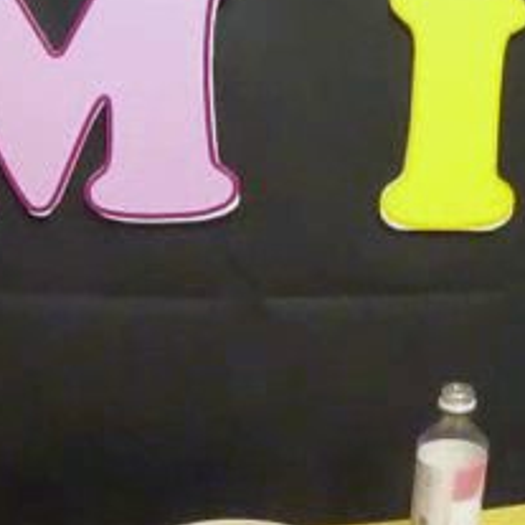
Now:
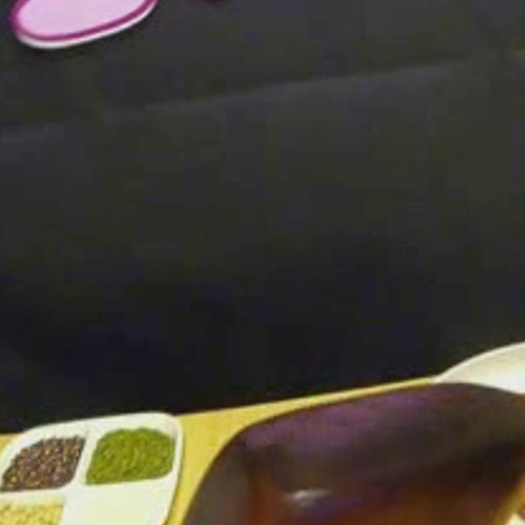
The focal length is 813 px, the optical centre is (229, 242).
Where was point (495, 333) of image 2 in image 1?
[210, 512]
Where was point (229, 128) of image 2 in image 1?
[24, 317]
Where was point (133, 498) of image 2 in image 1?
out of view
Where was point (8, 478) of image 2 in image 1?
out of view
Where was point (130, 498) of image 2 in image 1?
out of view
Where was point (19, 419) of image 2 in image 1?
out of view
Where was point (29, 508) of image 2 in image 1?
out of view
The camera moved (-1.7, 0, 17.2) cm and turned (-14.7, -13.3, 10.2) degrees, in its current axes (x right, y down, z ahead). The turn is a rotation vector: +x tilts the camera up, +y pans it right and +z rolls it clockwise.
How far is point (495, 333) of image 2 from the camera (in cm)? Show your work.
In image 1: (210, 512)
Lens distortion: too large to triangulate
Depth by eye ≈ 71.2 cm
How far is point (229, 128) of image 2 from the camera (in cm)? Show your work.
In image 1: (24, 317)
Lens distortion: too large to triangulate
Depth by eye ≈ 63.3 cm
